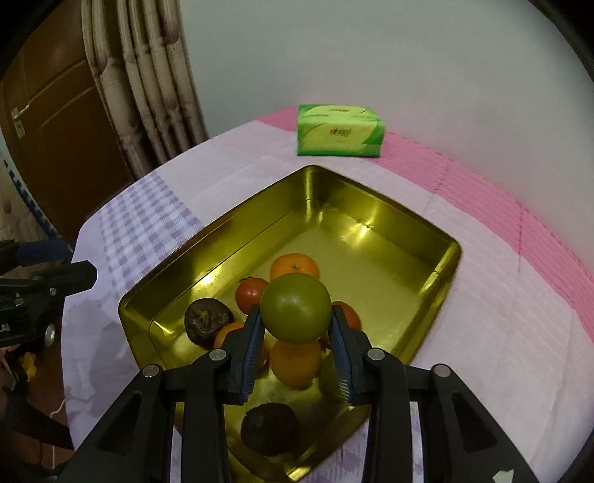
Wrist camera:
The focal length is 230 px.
Query: The spot at x=362, y=309 vs the spot at x=272, y=423: is the first one nearer the camera? Yes or no?
Result: No.
Query: Which one is closer to the lens, the spot at x=267, y=324 or the spot at x=235, y=187, in this image?
Result: The spot at x=267, y=324.
Query: whats closer to the camera the spot at x=382, y=305 or the spot at x=126, y=121
Result: The spot at x=382, y=305.
